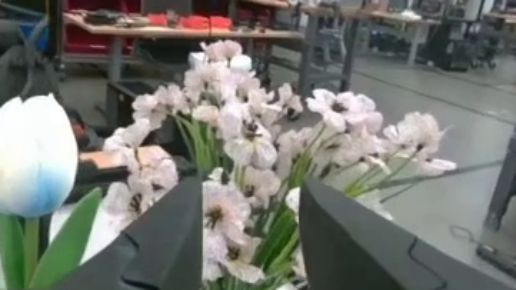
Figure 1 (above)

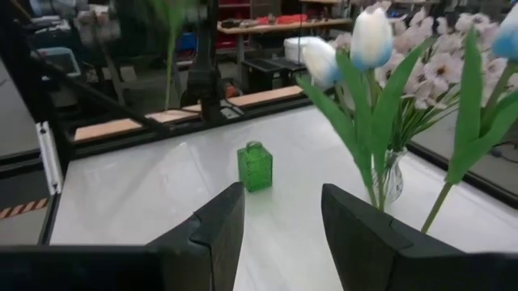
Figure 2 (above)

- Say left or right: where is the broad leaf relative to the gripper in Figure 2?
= right
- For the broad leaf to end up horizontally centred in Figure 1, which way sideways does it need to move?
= right
